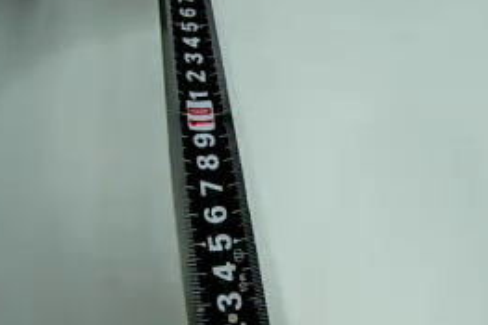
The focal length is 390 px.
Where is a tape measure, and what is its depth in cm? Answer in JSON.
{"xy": [223, 273], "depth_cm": 12.1}
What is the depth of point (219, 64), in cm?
15.8
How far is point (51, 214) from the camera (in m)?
0.147
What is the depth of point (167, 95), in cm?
15.8
